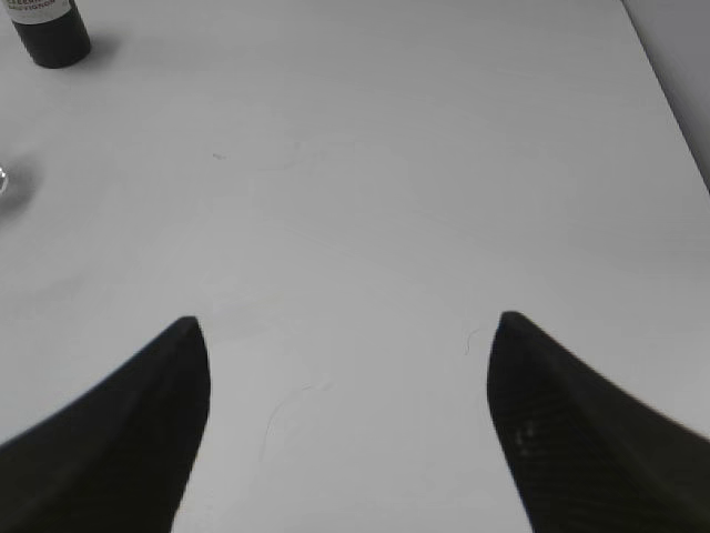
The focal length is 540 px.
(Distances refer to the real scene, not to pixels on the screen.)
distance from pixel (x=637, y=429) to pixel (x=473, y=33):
55.7cm.
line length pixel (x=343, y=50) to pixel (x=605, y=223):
30.4cm.
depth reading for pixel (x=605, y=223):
42.0cm.
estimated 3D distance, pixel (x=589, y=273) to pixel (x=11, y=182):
45.6cm.
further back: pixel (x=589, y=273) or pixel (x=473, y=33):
Pixel (x=473, y=33).
